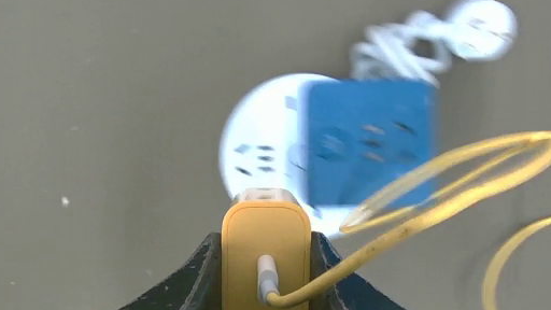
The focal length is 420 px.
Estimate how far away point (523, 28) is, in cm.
27.3
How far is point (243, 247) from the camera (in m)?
0.129
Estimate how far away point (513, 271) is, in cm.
27.1
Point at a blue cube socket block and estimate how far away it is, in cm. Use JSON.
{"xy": [369, 130], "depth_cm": 19.2}
